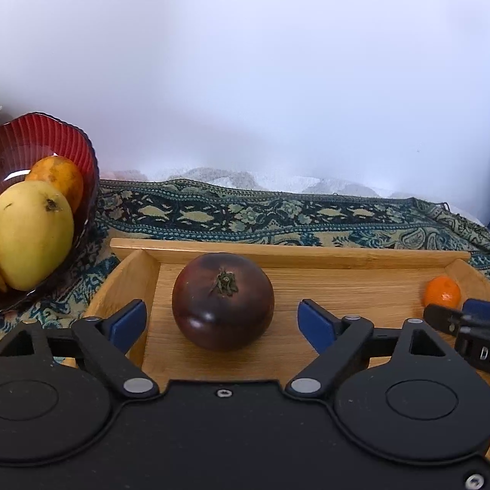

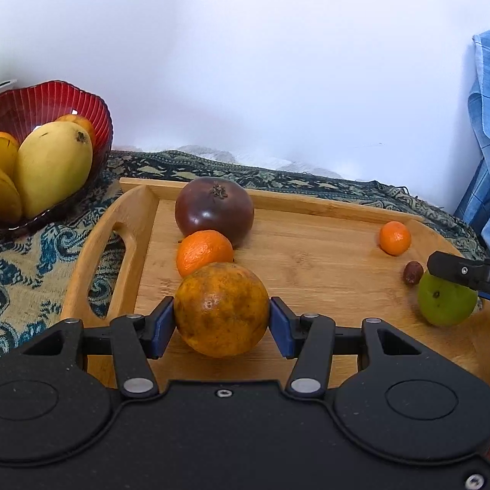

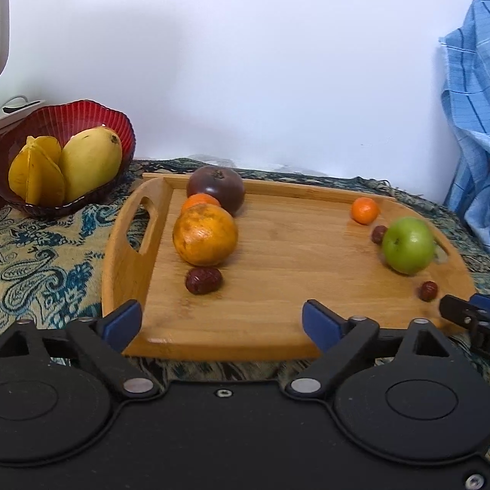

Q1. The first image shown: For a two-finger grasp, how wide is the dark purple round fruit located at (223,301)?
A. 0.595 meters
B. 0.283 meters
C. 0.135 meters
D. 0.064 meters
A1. D

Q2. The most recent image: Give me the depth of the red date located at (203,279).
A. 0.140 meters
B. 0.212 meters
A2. B

